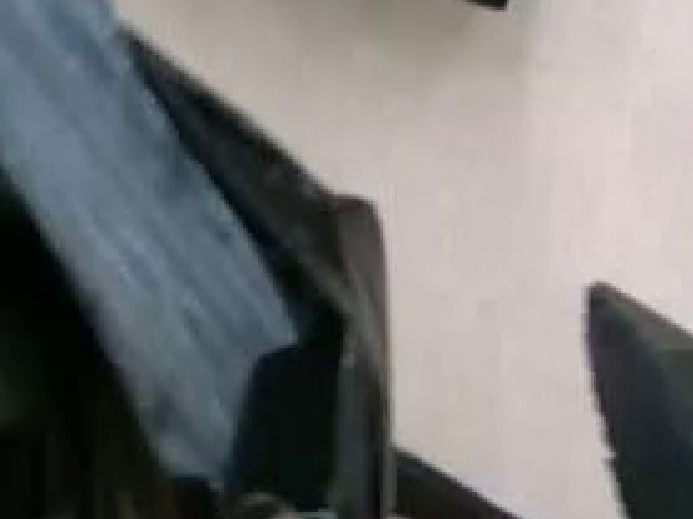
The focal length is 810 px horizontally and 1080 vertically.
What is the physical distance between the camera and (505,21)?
1.234ft

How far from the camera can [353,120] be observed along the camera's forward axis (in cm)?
45.0

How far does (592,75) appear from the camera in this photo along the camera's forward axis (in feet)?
1.203

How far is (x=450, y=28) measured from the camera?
39.3cm

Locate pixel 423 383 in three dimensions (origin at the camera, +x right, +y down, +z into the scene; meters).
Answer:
(0.052, 0.062, 0.531)

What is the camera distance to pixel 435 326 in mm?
498

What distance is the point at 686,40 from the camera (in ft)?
1.105

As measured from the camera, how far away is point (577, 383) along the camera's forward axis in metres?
0.464

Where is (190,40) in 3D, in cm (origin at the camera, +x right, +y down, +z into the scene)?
(-9.1, -9.5, 48.4)

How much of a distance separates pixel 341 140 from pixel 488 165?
8.9 centimetres

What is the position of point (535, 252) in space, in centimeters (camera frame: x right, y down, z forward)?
(10.3, -0.3, 43.2)

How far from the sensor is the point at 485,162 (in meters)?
0.420

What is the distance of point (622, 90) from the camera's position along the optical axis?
362mm

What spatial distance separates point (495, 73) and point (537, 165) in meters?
0.042
